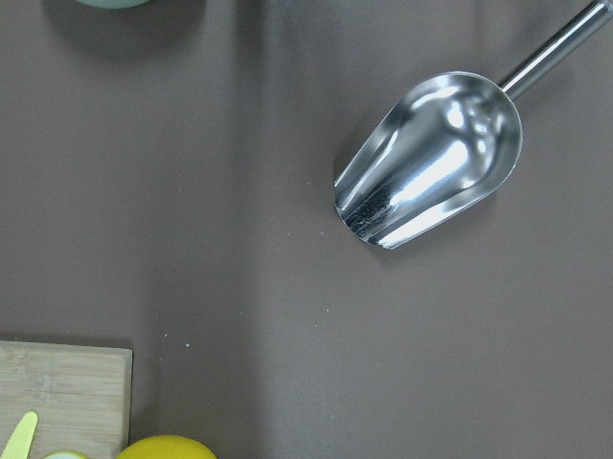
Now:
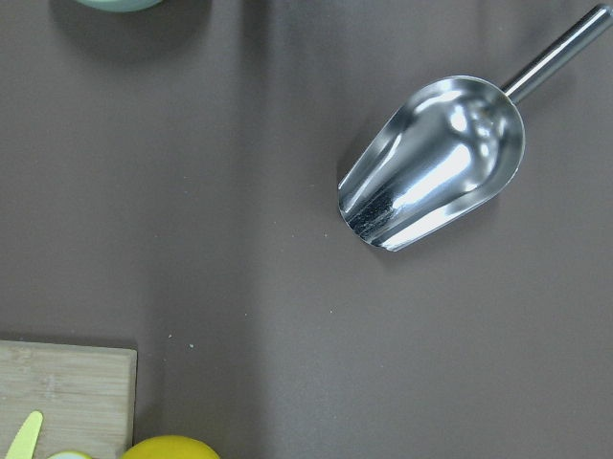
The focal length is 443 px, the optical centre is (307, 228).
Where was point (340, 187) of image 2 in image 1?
[336, 185]
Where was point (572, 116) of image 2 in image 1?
[570, 112]
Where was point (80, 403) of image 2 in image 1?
[76, 403]
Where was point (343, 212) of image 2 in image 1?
[339, 210]
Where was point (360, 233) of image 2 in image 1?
[357, 231]
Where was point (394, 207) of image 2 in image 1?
[391, 205]
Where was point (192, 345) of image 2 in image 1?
[188, 344]
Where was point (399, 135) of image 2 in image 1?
[396, 131]
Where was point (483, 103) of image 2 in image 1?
[480, 99]
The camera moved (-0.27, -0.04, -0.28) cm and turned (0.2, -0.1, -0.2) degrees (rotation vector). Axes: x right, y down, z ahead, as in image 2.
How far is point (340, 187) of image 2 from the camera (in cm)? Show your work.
Same point in image 1: (336, 185)
Lens distortion: small
Corrected for the turn = (336, 185) rotated by (-0.2, 0.1, 0.2) degrees = (337, 187)
Shift in x = 337 - 340 = -3 px, too small to triangulate
Depth ≈ 35.1 cm
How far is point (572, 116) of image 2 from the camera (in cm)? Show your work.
Same point in image 1: (570, 112)
Lens distortion: small
Corrected for the turn = (570, 112) rotated by (-0.2, 0.1, 0.2) degrees = (571, 114)
Shift in y = 114 - 116 = -2 px, too small to triangulate
Depth ≈ 36.7 cm
